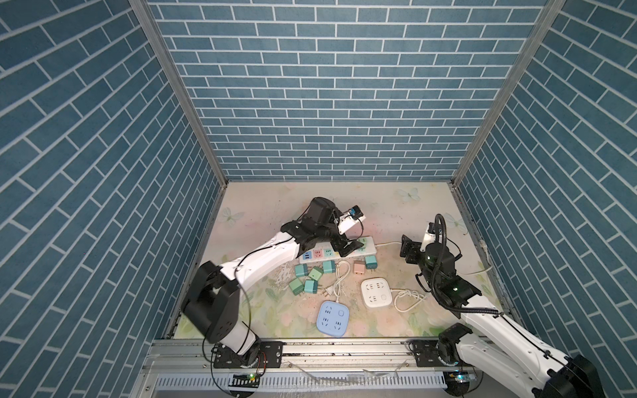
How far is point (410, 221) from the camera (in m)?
1.086
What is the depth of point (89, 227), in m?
0.565
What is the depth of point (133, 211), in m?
0.697
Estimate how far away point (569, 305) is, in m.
0.679
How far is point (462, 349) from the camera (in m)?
0.623
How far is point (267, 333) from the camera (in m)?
0.795
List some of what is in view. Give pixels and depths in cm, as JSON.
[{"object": "aluminium base rail", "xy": [317, 365], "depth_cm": 74.5}, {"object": "white square power socket", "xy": [376, 291], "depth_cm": 85.7}, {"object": "blue square power socket", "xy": [332, 319], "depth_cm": 79.6}]
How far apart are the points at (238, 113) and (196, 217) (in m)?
0.473
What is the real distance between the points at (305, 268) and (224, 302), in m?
0.503
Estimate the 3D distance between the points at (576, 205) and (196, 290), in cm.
95.2
